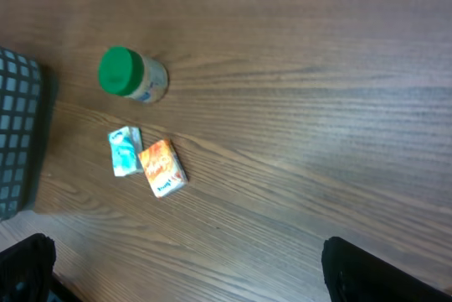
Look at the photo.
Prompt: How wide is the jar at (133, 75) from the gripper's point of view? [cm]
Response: roughly 6.1 centimetres

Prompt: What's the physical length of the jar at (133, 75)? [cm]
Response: roughly 9.8 centimetres

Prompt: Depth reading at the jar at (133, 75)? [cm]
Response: roughly 35.8 centimetres

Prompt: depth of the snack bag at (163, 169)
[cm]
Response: roughly 39.5 centimetres

